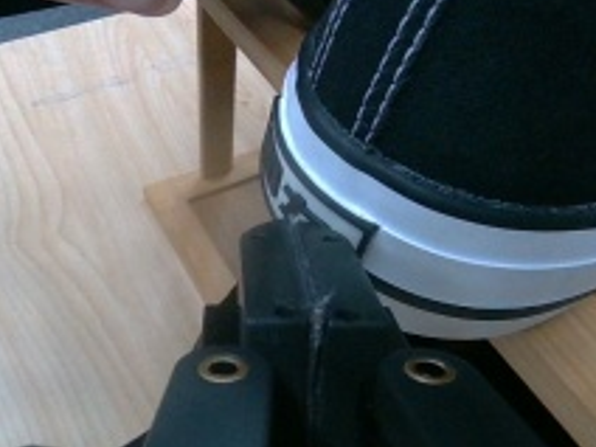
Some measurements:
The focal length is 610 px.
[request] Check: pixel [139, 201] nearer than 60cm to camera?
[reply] yes
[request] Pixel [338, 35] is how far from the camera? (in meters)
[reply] Pixel [338, 35] sits about 0.113m away.
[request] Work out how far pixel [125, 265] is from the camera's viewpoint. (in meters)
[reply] It's roughly 0.343m from the lens.
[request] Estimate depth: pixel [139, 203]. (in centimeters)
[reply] It's about 37.2cm away.
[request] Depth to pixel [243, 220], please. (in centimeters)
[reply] About 36.5cm.
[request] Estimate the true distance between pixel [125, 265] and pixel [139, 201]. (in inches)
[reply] Close to 1.9in.
